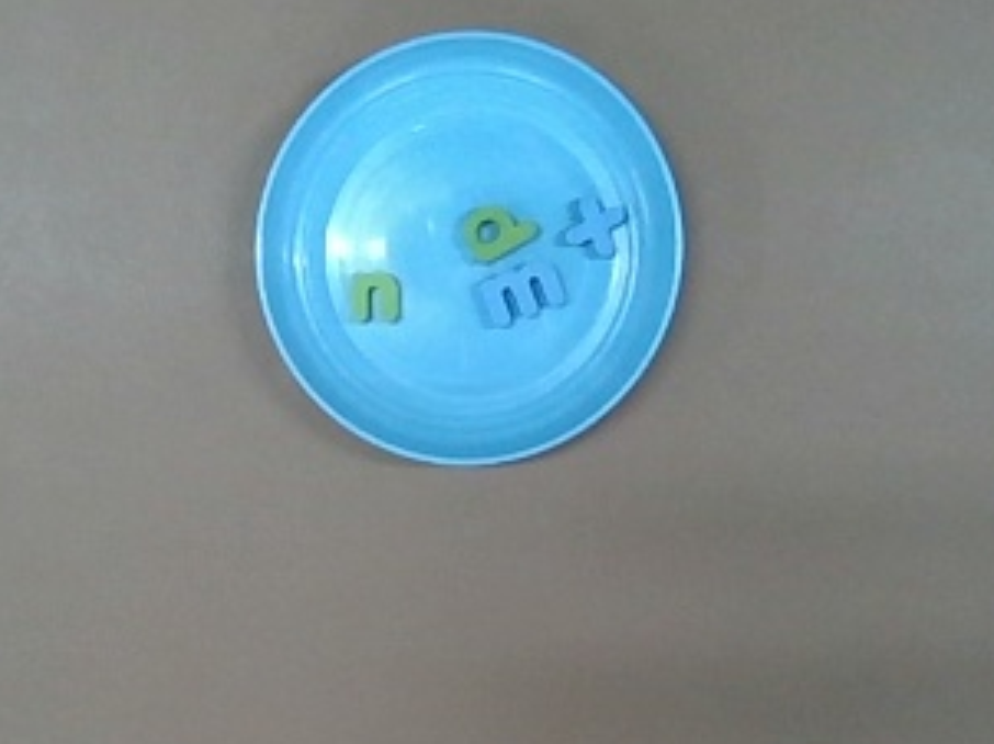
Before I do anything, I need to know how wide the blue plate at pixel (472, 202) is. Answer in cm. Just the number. 19.8
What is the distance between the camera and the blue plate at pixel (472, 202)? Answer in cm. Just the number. 60.3
